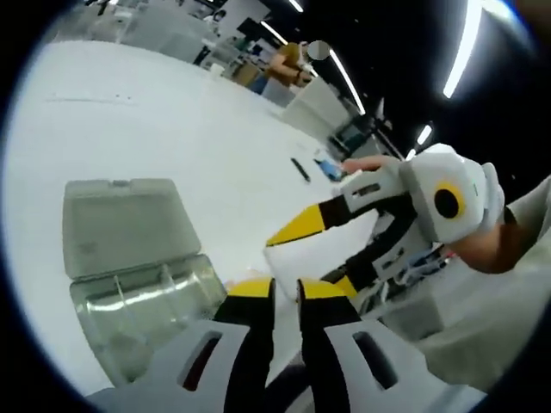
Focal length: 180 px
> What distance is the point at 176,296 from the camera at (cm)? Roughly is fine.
16cm.
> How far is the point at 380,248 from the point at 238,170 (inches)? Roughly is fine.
14in.
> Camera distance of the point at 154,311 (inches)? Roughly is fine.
5in.
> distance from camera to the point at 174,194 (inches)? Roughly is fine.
9in.
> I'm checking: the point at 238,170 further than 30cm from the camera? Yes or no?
Yes.
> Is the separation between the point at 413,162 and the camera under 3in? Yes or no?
No.
